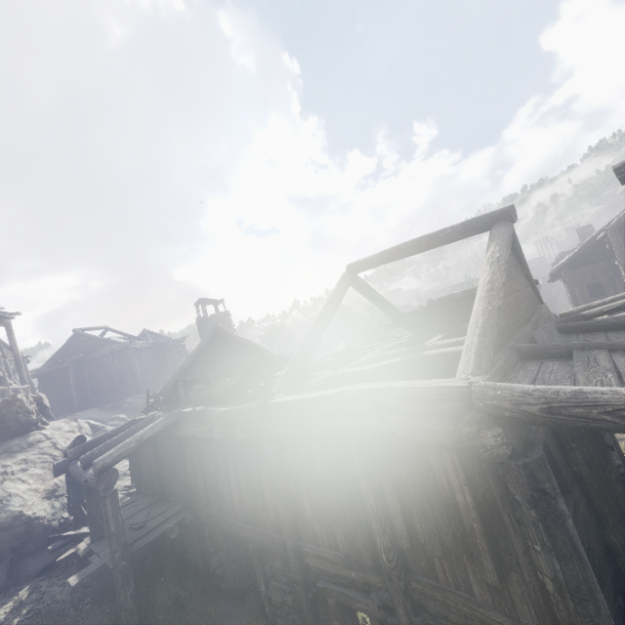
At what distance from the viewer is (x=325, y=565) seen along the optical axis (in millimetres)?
6035

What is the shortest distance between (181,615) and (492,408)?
9.77 metres

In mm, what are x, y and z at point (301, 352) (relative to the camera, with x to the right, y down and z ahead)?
(-298, 1048, 8281)

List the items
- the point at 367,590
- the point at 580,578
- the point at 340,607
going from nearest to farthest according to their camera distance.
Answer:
the point at 580,578, the point at 367,590, the point at 340,607

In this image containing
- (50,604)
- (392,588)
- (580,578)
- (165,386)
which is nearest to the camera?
(580,578)

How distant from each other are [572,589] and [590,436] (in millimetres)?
4654

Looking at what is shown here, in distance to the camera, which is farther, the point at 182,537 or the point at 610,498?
the point at 182,537

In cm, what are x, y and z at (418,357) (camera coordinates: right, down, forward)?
(232, 99, 683)

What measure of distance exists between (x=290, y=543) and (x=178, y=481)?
5612 mm

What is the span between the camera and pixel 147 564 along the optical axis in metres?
10.2

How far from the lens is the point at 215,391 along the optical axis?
10.4m

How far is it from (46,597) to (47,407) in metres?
10.3

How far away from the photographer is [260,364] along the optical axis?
28.2 ft

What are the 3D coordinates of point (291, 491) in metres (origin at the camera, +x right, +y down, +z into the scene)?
(-0.44, 3.76, 6.55)

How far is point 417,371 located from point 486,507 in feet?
10.2

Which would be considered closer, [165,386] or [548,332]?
[548,332]

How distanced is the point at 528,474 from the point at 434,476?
126 cm

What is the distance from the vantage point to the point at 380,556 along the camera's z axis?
5.08 meters

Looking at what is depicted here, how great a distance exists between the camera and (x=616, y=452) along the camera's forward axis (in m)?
10.0

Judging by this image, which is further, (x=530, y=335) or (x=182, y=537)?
(x=182, y=537)

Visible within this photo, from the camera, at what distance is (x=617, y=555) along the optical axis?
5.07m

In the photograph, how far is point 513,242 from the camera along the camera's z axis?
7.66m

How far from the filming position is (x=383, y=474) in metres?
5.00
